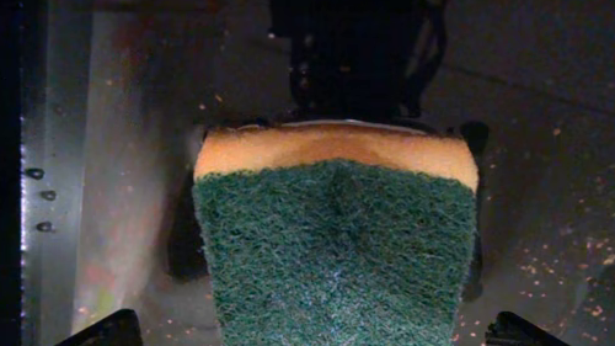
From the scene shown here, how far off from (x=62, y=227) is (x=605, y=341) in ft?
0.50

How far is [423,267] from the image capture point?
0.07 meters

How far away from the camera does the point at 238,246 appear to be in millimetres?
71

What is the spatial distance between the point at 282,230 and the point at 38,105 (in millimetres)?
66

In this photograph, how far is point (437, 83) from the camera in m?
0.09

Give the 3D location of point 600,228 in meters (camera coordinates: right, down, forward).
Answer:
(0.073, 0.014, 0.096)

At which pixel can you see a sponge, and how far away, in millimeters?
(336, 291), 77 millimeters

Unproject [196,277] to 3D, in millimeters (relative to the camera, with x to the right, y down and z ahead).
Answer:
(-31, 29, 110)

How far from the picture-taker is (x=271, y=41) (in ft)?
0.28

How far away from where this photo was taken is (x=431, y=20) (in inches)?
3.27

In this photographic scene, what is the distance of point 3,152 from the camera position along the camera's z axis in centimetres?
9.2

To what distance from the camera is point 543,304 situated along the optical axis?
0.11 meters

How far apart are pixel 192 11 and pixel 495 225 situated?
3.40 inches

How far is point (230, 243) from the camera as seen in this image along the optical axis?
71 millimetres

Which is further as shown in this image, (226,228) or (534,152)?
(534,152)
